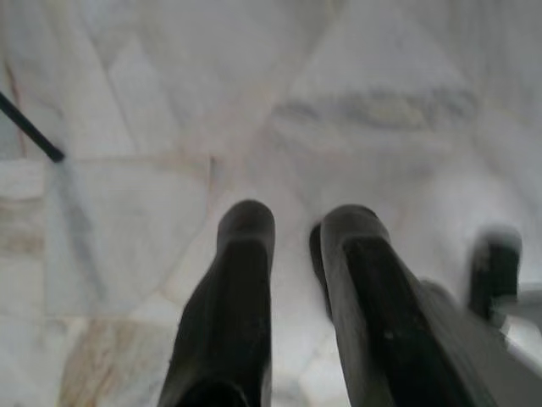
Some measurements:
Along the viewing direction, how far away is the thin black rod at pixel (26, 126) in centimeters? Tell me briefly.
Roughly 58.9 cm.
